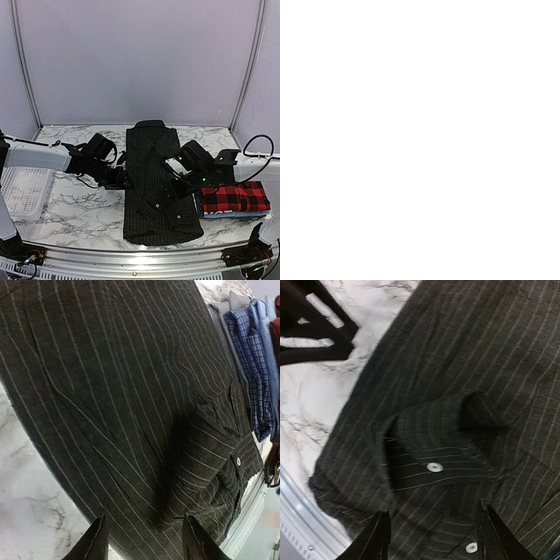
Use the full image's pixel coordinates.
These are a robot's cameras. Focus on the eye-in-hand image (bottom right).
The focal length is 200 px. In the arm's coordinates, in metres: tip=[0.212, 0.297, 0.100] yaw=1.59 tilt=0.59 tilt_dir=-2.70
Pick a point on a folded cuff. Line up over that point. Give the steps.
Folded cuff: at (437, 455)
Going straight down, the gripper lands at: (452, 483)
Gap right in the picture ≈ -0.007 m
Gap up in the picture ≈ 0.028 m
Picture right, in the arm's axes = (cos(yaw), sin(yaw)) = (cos(1.59), sin(1.59)) = (-0.019, 1.000)
Picture up, in the arm's axes = (-sin(yaw), cos(yaw)) = (-1.000, -0.019)
Move = gap right * picture right + gap up * picture up = -0.007 * (-0.019, 1.000) + 0.028 * (-1.000, -0.019) = (-0.028, -0.008) m
Target = tip + move = (0.212, 0.297) + (-0.028, -0.008) = (0.184, 0.289) m
Length of the move = sqrt((-0.028)^2 + (-0.008)^2) = 0.029 m
Lined up before the move (within 0.02 m)? 0.029 >= 0.02, so no
